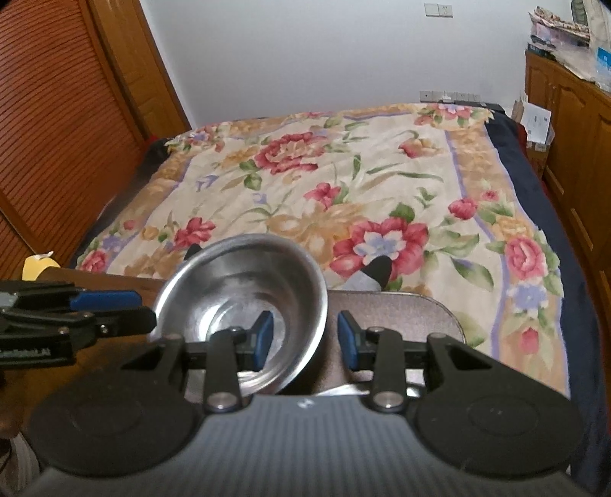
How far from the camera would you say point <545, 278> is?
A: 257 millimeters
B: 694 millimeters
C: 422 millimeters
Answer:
C
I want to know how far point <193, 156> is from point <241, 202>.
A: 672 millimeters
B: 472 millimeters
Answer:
B
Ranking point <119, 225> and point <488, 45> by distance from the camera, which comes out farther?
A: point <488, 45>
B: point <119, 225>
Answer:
A
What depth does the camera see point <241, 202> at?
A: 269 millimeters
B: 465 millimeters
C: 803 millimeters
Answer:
C
